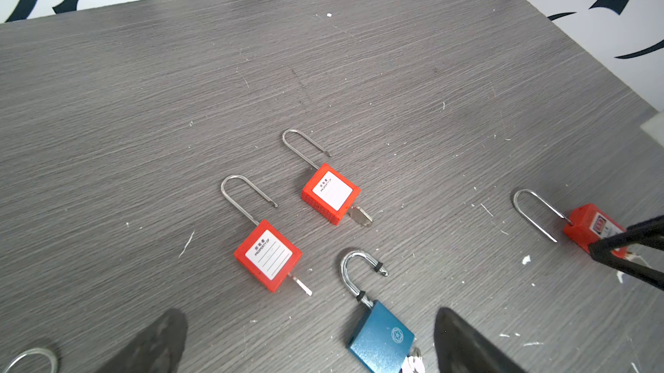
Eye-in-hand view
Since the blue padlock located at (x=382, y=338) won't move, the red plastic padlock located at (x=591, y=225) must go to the left in the image to meet it.
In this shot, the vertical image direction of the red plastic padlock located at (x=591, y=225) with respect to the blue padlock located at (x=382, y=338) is up.
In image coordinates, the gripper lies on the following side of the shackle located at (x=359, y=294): left.
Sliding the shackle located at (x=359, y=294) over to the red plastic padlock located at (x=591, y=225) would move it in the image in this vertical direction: up.
